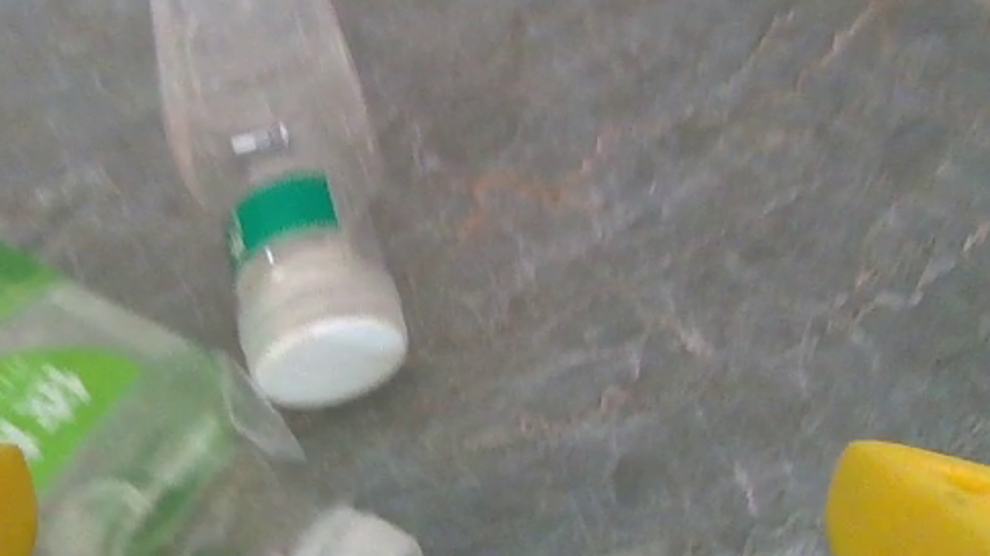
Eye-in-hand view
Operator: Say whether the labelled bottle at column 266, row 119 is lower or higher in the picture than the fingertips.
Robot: higher
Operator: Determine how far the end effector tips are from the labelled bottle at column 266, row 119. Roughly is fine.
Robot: 145 millimeters
